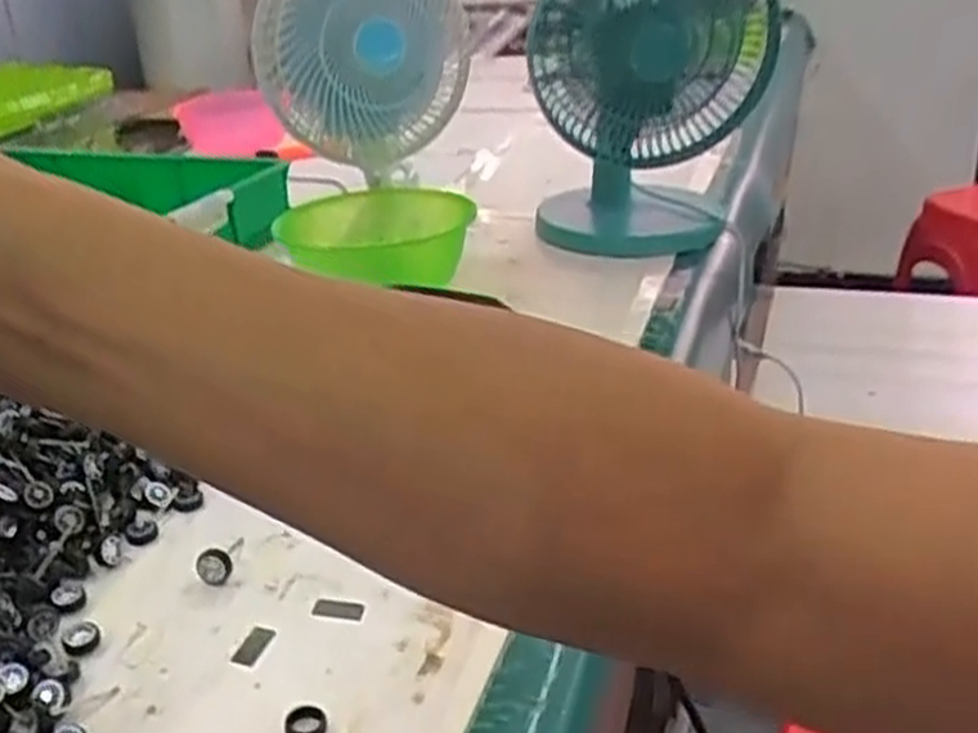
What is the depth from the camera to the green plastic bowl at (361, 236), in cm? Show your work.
Edges: (272, 236), (466, 236)
Actual size parallel to the image plane ≈ 18.7 cm
Apparent size = 466 - 272 = 194 px
Focal length ≈ 1000 px
Distance = focal length * actual size / apparent size = 1000 * 18.7 / 194 = 96.4 cm
